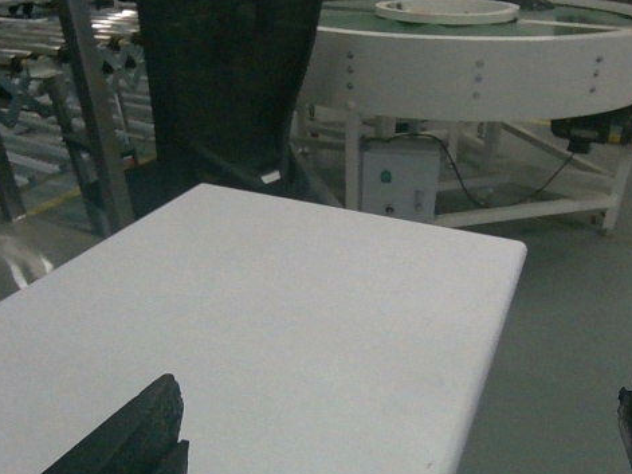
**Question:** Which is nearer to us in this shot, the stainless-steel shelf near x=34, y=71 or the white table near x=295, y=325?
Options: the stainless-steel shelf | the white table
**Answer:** the white table

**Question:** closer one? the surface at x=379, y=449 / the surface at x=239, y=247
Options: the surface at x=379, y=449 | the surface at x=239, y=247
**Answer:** the surface at x=379, y=449

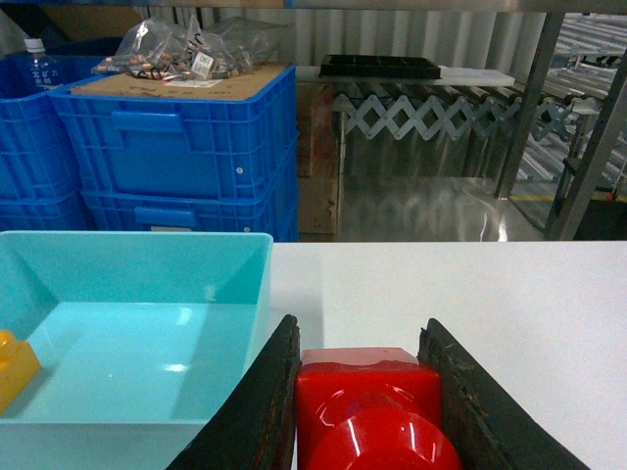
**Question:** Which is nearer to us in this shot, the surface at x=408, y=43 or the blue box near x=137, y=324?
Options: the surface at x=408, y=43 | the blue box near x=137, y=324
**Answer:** the blue box near x=137, y=324

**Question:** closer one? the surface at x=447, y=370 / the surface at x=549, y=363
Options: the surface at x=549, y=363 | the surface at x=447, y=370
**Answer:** the surface at x=447, y=370

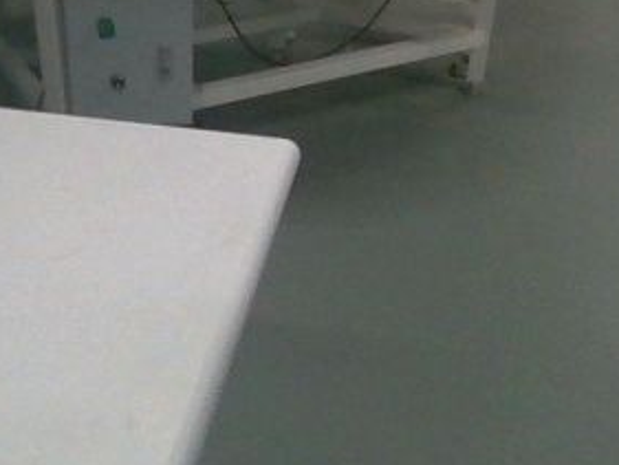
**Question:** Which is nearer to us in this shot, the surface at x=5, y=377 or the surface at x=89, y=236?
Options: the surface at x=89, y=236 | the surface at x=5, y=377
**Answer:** the surface at x=5, y=377

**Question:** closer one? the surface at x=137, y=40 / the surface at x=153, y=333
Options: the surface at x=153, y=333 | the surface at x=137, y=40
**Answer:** the surface at x=153, y=333

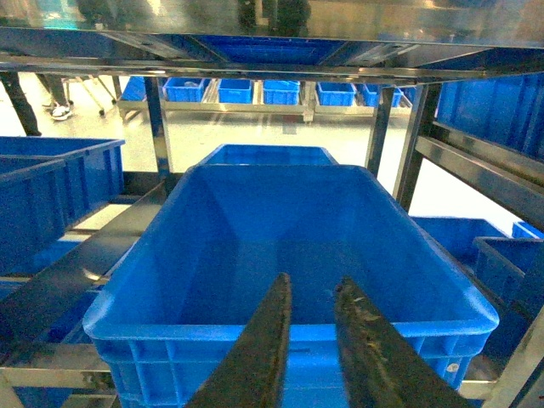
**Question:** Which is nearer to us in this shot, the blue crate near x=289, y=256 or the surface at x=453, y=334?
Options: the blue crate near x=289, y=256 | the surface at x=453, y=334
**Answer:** the surface at x=453, y=334

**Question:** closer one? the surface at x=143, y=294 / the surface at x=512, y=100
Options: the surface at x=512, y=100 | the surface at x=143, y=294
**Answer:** the surface at x=143, y=294

